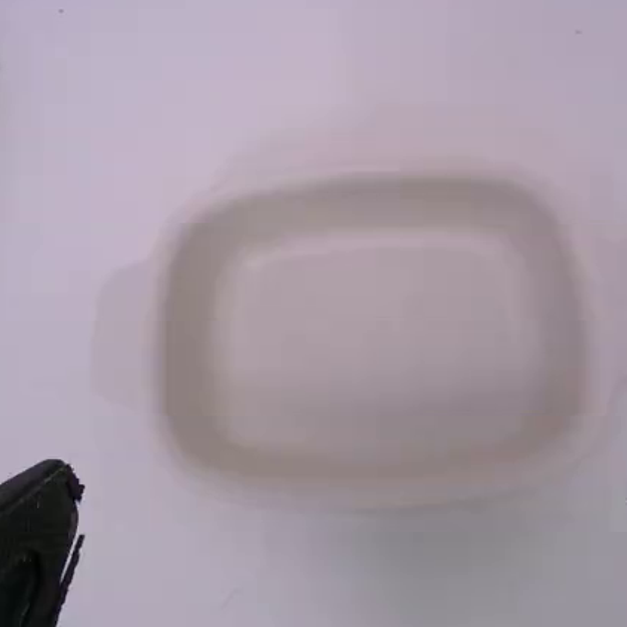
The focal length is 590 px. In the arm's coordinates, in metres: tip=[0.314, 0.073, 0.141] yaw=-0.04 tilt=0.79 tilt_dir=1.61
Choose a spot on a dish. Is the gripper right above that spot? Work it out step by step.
Dish: at (375, 332)
Spot straight below the gripper: (389, 485)
Gap right in the picture ≈ -0.006 m
Gap up in the picture ≈ 0.070 m
Picture right, in the arm's axes = (cos(yaw), sin(yaw)) = (cos(-0.04), sin(-0.04)) = (0.999, -0.040)
Picture up, in the arm's axes = (-sin(yaw), cos(yaw)) = (0.040, 0.999)
Move = gap right * picture right + gap up * picture up = -0.006 * (0.999, -0.040) + 0.070 * (0.040, 0.999) = (-0.003, 0.070) m
Target = tip + move = (0.314, 0.073) + (-0.003, 0.070) = (0.311, 0.143) m
Distance to move = sqrt((-0.003)^2 + 0.070^2) = 0.070 m
Lined up (within 0.02 m)? 0.070 >= 0.02, so no
